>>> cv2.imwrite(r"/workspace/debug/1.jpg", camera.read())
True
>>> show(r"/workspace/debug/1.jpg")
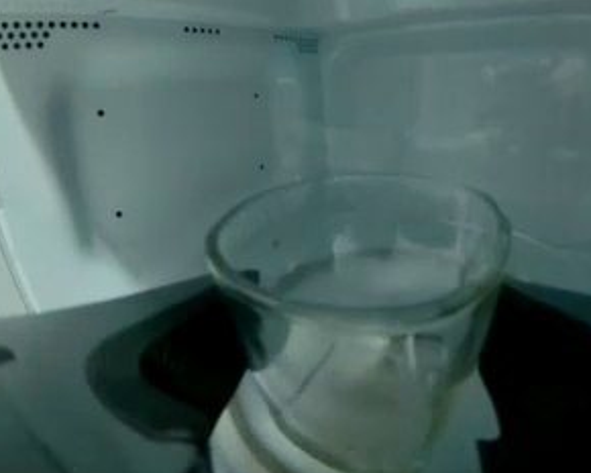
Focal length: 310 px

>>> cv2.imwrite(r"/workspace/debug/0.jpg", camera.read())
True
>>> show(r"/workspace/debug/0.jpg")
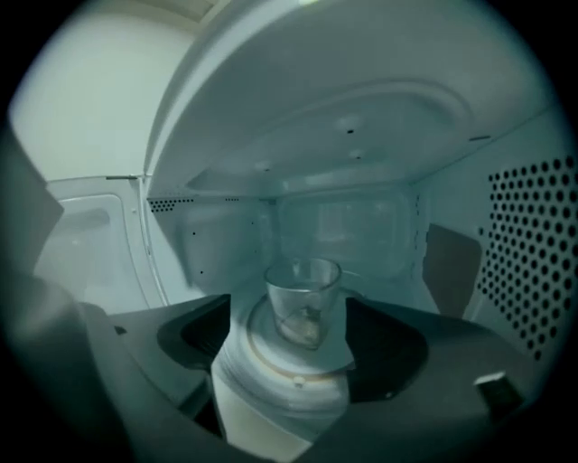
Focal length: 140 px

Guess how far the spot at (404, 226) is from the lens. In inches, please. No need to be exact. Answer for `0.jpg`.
about 8 in
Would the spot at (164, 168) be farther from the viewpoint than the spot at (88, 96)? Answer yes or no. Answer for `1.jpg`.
yes
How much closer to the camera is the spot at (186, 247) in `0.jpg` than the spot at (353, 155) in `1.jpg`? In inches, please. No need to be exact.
6 in
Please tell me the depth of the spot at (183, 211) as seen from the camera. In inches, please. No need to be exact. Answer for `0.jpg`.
about 6 in
